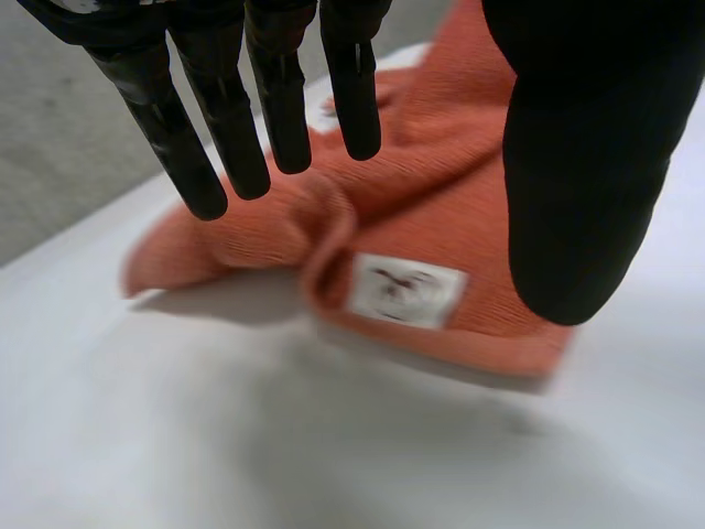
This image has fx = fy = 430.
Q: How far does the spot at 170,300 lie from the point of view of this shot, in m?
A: 0.292 m
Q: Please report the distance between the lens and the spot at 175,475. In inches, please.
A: 6.7 in
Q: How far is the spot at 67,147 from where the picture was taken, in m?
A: 0.610 m
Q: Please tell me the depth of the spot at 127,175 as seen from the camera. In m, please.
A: 0.673 m
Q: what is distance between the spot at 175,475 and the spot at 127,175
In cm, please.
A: 62.1 cm
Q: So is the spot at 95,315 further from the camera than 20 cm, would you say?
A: yes
